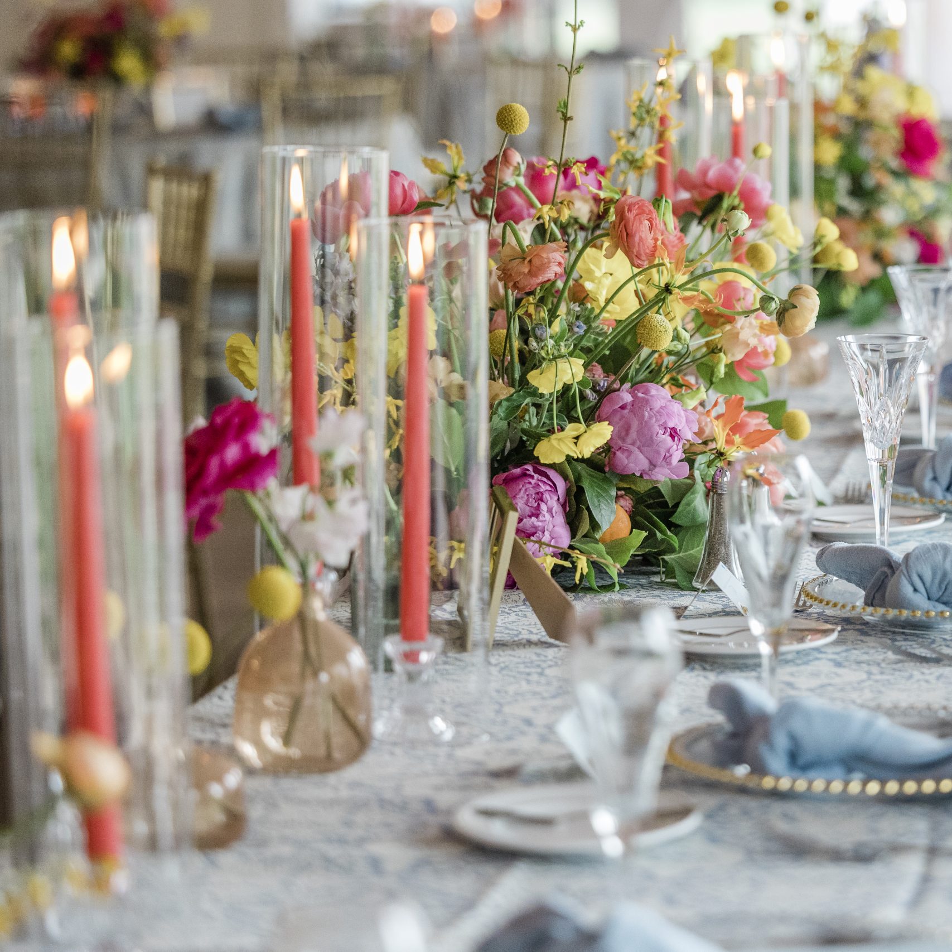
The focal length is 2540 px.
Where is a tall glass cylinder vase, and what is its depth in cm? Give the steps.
Position in the image: (430, 430)
Edges: (426, 220), (447, 648)
Apparent size = sqrt((447 - 426)^2 + (648 - 220)^2) = 429 px
True size: about 34.0 cm
Distance from the camera = focal length * true size / apparent size = 2540 * 34.0 / 429 = 201.3 cm
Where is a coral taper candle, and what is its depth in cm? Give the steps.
Position in the image: (416, 458)
Edges: (416, 225), (416, 638)
Apparent size = 638 - 225 = 413 px
True size: about 32.3 cm
Distance from the camera = focal length * true size / apparent size = 2540 * 32.3 / 413 = 198.6 cm
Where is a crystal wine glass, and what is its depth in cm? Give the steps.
Position in the image: (624, 714)
Edges: (618, 856), (630, 603)
Apparent size = sqrt((630 - 618)^2 + (856 - 603)^2) = 253 px
True size: about 16.7 cm
Distance from the camera = focal length * true size / apparent size = 2540 * 16.7 / 253 = 167.7 cm
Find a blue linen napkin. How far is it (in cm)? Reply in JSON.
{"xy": [893, 747], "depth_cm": 187.0}
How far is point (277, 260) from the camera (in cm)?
214.9
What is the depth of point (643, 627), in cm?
165.5
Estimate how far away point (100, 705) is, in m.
1.600
